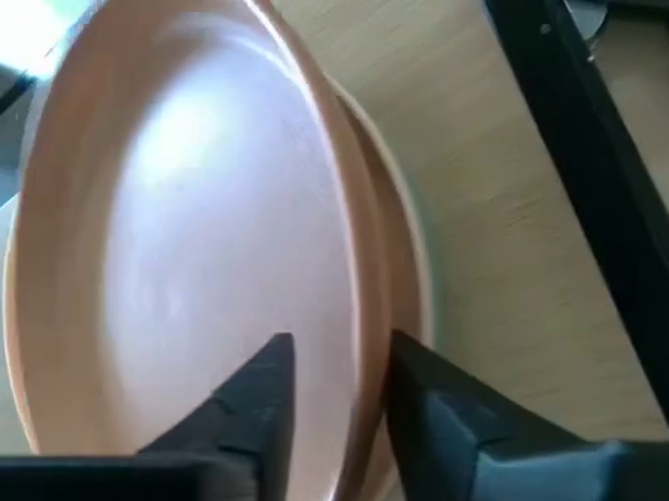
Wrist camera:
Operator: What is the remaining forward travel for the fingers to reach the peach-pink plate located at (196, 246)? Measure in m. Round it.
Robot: 0.05m.
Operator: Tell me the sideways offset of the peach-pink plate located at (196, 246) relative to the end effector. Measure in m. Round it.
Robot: Left: 0.04m.
